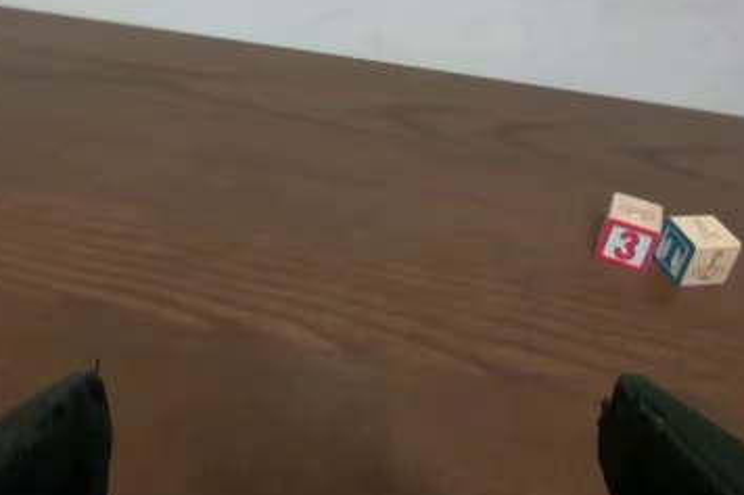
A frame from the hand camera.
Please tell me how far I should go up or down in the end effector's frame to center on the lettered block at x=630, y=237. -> 13.4 centimetres down
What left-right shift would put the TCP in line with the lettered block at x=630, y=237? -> 15.5 centimetres right
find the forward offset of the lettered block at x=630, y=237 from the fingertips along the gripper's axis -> 26.0 centimetres
